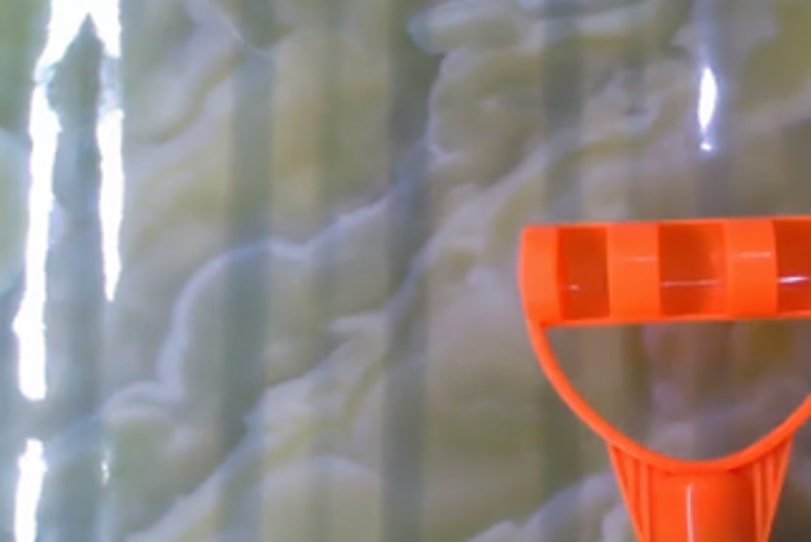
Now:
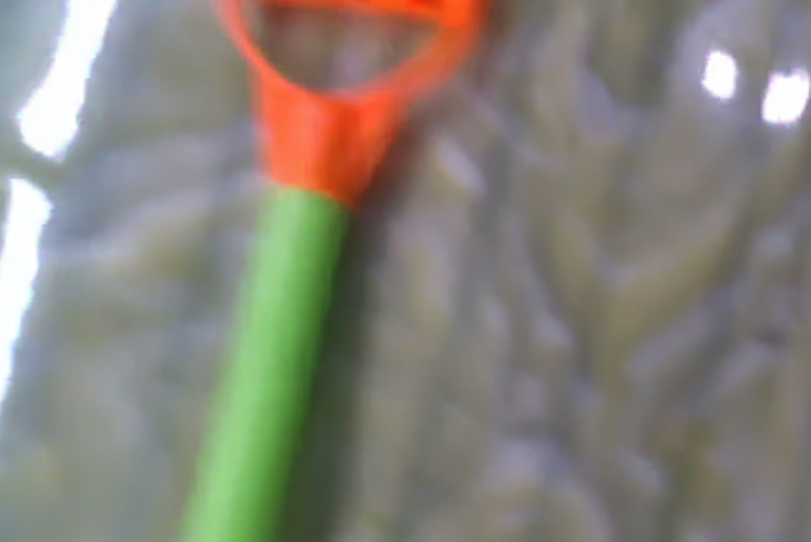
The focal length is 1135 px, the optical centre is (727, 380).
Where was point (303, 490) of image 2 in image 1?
out of view
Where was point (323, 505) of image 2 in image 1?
out of view
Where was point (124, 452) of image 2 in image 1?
out of view
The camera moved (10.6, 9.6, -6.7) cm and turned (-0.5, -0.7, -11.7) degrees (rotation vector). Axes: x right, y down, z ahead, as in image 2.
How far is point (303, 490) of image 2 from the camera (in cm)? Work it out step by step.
Same point in image 1: out of view, so can't triangulate
Depth by eye ≈ 34.8 cm
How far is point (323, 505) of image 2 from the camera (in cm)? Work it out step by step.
Same point in image 1: out of view, so can't triangulate
Depth by eye ≈ 34.8 cm
